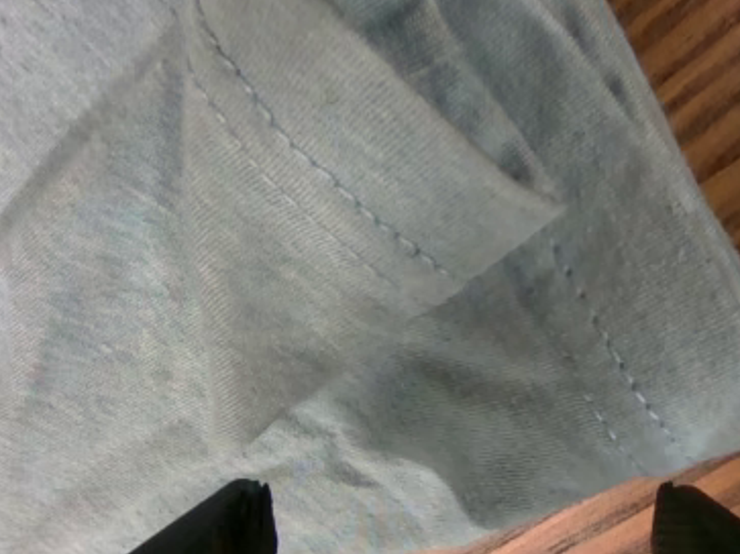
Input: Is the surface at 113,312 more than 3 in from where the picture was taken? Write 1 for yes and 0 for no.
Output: 1
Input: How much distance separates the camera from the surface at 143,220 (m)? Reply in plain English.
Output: Relative to the camera, the surface at 143,220 sits at a depth of 0.106 m.
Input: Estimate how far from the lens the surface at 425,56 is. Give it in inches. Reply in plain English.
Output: The camera is separated from the surface at 425,56 by 3.2 in.
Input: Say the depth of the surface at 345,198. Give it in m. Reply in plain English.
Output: The surface at 345,198 lies at roughly 0.092 m from the camera.
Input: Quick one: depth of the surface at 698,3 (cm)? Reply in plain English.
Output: The z-distance from the camera to the surface at 698,3 is 7.5 cm.
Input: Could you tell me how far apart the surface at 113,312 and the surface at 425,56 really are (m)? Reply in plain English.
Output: A straight line from the surface at 113,312 to the surface at 425,56 would be 0.068 m long.
